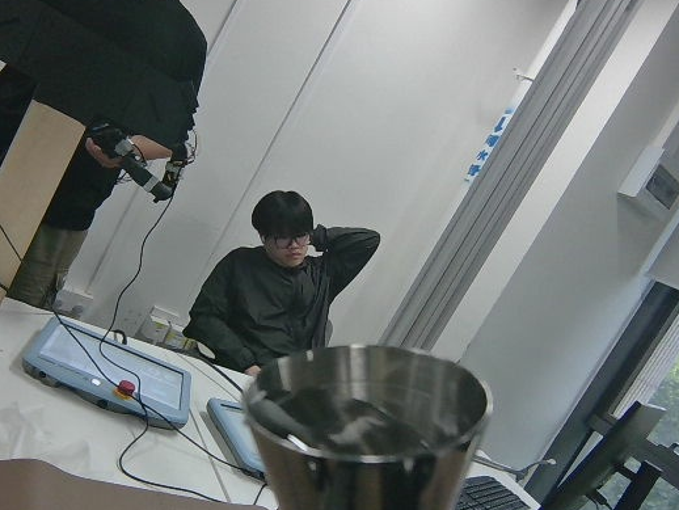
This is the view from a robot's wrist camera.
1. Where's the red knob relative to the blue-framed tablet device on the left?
The red knob is on the front edge of the blue-framed device.
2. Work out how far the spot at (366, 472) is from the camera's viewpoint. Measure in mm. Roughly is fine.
about 191 millimetres
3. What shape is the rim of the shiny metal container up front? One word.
Oval
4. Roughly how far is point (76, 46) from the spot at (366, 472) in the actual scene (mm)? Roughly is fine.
about 1058 millimetres
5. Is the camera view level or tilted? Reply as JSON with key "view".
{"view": "tilted"}
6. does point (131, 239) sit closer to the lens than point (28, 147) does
no
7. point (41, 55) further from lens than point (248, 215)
no
